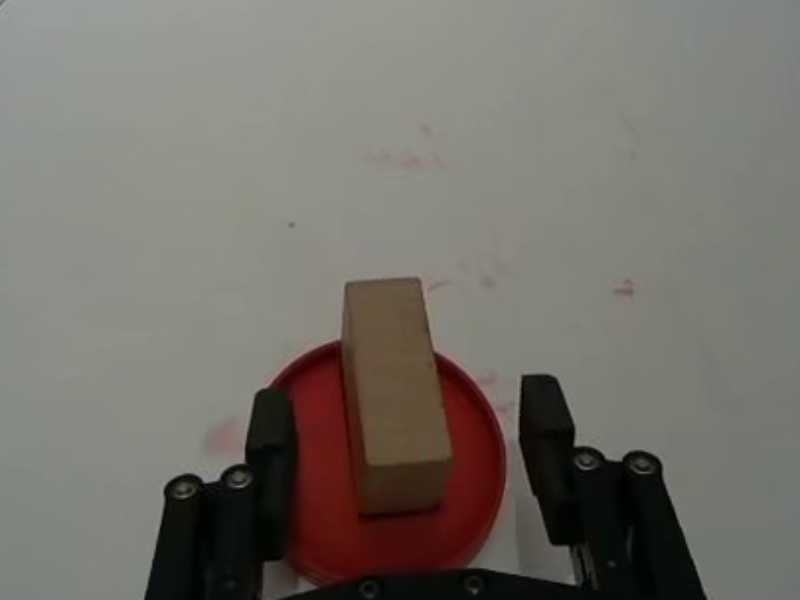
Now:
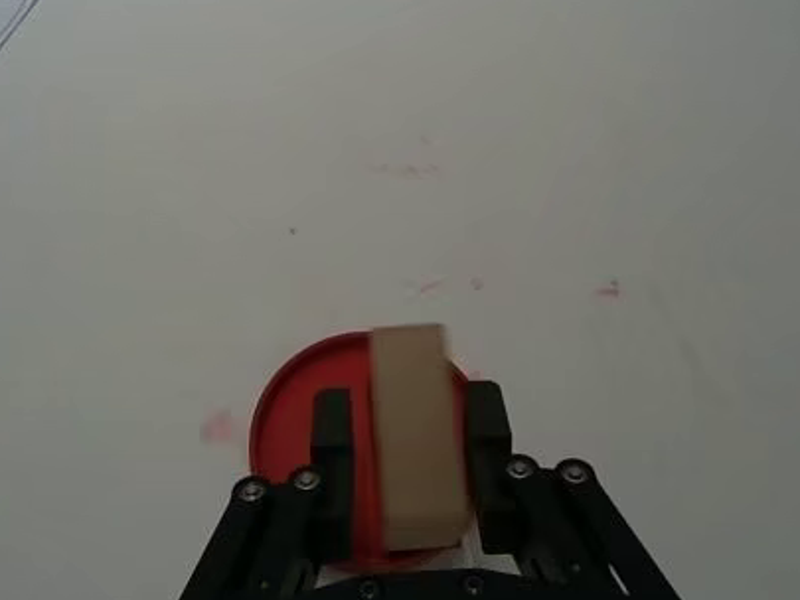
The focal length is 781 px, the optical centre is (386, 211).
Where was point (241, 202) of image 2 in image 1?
[236, 202]
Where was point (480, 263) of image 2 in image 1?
[491, 265]
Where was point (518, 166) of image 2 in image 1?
[524, 163]
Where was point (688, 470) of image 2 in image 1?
[716, 481]
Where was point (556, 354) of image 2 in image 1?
[574, 360]
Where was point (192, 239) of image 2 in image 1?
[185, 243]
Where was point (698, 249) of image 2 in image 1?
[711, 248]
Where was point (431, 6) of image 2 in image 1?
out of view
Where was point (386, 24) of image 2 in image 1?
[379, 14]
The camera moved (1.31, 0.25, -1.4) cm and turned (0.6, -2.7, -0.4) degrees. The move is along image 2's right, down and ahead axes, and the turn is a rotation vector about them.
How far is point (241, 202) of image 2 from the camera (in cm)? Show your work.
Match in image 1: (236, 202)
Lens distortion: small
Corrected for the turn = (236, 202) rotated by (-0.6, 2.7, 0.4) degrees = (274, 209)
Disparity in x = 274 − 241 = 33 px
Pixels from centre = 274 − 386 = -112 px
Depth = (focal length × move right − pixels from centre × move ahead) / disparity = (781 × 1.31 − (-112) × (-1.4)) / 33 = (1023.11 − 156.8) / 33 = 866.31 / 33 = 26.3 cm
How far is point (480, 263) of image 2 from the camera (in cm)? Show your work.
Match in image 1: (491, 265)
Lens distortion: small
Corrected for the turn = (491, 265) rotated by (-0.6, 2.7, 0.4) degrees = (528, 275)
Disparity in x = 528 − 480 = 48 px
Pixels from centre = 528 − 386 = 142 px
Depth = (focal length × move right − pixels from centre × move ahead) / disparity = (781 × 1.31 − 142 × (-1.4)) / 48 = (1023.11 − (-198.8)) / 48 = 1221.91 / 48 = 25.5 cm
